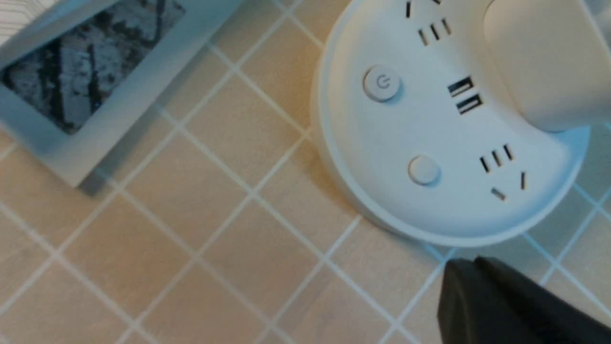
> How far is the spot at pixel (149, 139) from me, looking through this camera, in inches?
Roughly 8.1 inches from the viewpoint.
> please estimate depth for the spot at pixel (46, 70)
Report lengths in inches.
7.8 inches from the camera.
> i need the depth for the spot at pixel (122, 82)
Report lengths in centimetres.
That's 20.3 centimetres.
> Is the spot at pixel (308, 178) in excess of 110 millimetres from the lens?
yep
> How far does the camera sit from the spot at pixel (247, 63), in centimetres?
I'd say 21.5 centimetres.
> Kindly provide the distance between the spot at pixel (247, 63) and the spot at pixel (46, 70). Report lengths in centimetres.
It's about 9.1 centimetres.
